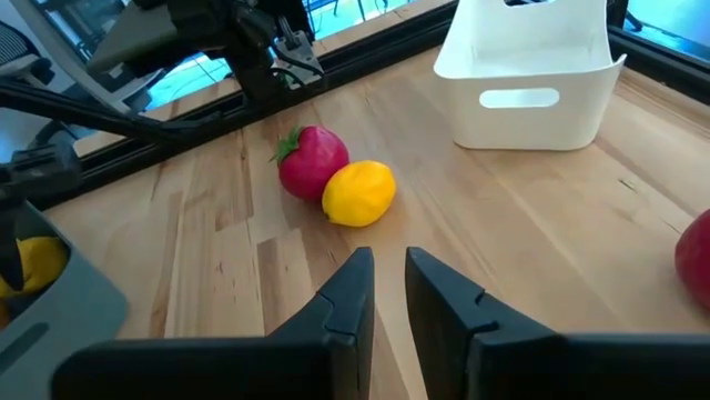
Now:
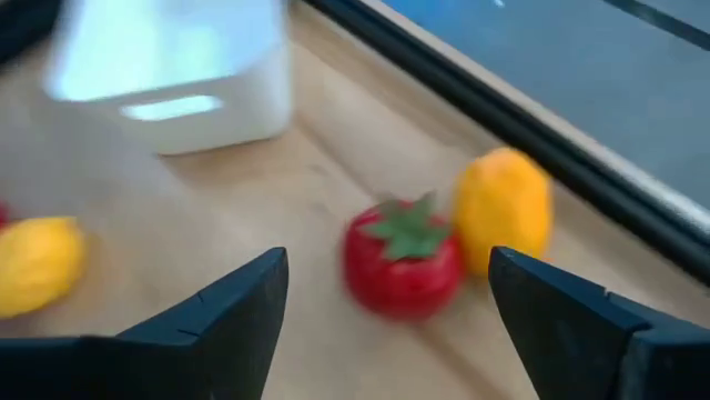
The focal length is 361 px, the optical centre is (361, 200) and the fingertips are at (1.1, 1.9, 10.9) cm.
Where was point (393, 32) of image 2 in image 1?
out of view
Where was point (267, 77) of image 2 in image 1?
[604, 88]
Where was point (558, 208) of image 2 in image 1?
out of view
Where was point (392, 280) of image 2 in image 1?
out of view
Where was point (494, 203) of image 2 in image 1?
out of view
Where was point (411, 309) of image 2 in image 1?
out of view
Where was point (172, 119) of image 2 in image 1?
[506, 109]
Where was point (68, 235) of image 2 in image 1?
[391, 178]
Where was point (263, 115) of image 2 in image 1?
[583, 123]
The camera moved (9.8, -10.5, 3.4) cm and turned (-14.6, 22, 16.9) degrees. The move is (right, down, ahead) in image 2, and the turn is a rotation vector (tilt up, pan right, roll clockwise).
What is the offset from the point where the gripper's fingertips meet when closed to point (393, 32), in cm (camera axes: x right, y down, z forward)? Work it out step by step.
Match in image 1: out of view, so can't triangulate
Depth ≈ 29.3 cm
Right of the camera = (x - centre x) × depth / focal length = (393 - 361) × 29.3 / 361 = 2.6 cm
Down from the camera = (y - centre y) × depth / focal length = (32 - 200) × 29.3 / 361 = -13.6 cm
From the fingertips = (right, down, depth) - fingertips = (2.6, -13.6, 29.3) - (1.1, 1.9, 10.9) = (1.5, -15.5, 18.4) cm
Between the fingers? no
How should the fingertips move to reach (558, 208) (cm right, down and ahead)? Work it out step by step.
Match in image 1: out of view, so can't triangulate
Depth ≈ 23.6 cm
Right of the camera = (x - centre x) × depth / focal length = (558 - 361) × 23.6 / 361 = 12.9 cm
Down from the camera = (y - centre y) × depth / focal length = (208 - 200) × 23.6 / 361 = 0.5 cm
From the fingertips = (right, down, depth) - fingertips = (12.9, 0.5, 23.6) - (1.1, 1.9, 10.9) = (11.8, -1.4, 12.7) cm
Between the fingers? no
